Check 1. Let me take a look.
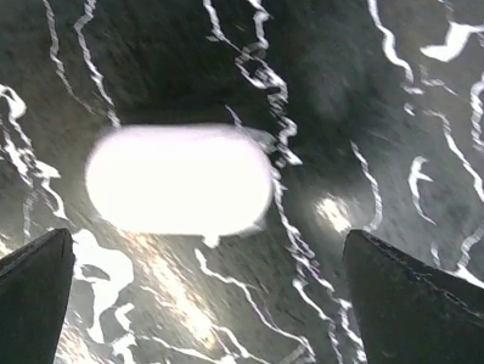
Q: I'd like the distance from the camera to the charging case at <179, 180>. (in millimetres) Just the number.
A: 167
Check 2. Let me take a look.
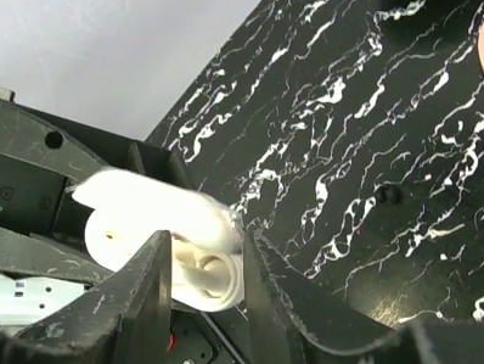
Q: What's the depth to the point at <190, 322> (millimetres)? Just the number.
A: 600
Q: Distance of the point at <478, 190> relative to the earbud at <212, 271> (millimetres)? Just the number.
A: 430
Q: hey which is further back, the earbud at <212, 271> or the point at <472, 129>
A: point at <472, 129>
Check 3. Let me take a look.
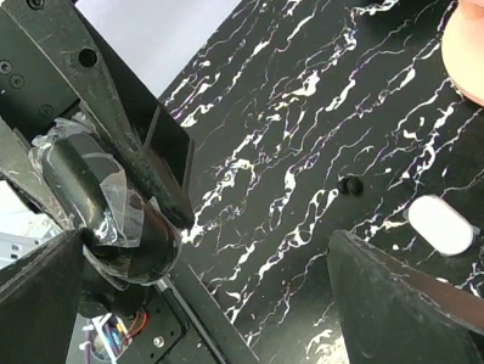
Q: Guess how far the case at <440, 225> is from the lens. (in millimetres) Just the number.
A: 480
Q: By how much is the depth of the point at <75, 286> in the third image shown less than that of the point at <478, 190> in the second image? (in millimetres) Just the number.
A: 371
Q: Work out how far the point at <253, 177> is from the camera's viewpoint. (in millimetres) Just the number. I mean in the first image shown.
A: 168
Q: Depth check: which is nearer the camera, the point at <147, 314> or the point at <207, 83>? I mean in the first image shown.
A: point at <207, 83>
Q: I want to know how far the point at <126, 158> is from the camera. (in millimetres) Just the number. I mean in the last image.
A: 171
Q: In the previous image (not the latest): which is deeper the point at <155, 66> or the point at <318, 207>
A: point at <155, 66>
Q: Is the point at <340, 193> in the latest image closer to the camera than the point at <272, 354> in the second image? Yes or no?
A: No
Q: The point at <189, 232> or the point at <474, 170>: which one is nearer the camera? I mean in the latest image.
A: point at <474, 170>
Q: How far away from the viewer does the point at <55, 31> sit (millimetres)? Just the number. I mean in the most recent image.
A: 186
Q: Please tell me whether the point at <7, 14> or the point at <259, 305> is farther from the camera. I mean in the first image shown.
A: point at <259, 305>
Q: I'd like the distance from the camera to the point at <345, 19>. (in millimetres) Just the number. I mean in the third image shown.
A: 671
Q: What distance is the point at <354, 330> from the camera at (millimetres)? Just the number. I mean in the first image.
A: 211
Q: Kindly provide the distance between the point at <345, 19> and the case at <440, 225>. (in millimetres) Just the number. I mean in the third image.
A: 334
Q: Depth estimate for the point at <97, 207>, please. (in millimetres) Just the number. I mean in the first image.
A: 171
